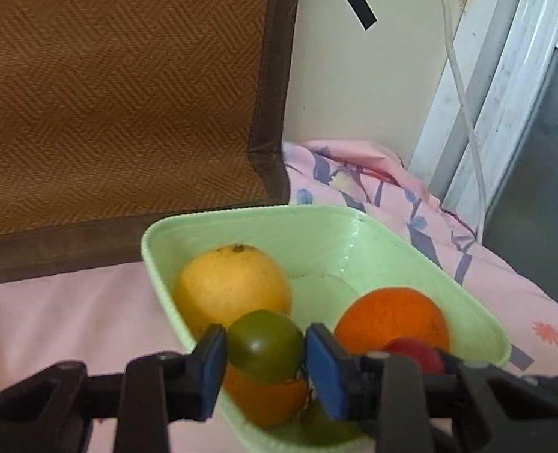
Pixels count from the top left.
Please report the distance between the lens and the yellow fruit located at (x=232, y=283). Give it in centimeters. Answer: 21.6
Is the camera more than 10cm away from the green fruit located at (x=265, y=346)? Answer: Yes.
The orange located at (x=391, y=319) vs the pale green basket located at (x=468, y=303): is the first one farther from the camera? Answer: No.
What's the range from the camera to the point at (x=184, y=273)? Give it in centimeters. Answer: 22.8
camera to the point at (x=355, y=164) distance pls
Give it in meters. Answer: 0.479
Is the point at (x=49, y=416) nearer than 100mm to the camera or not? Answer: Yes.
